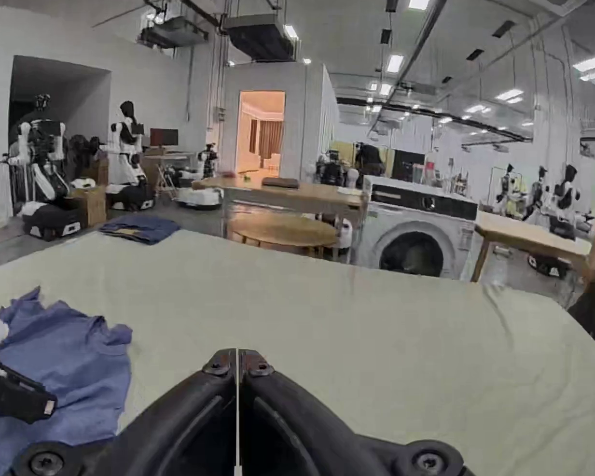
Depth estimate for the surface at (69, 229), please. In m, please. Format: JSON -> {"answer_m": 2.04}
Is the surface at (277, 109) farther from the camera than the surface at (74, 369), or is it the other way around? Format: JSON -> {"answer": "surface at (277, 109)"}
distance camera the surface at (135, 64)
In m, please. Format: JSON -> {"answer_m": 3.89}
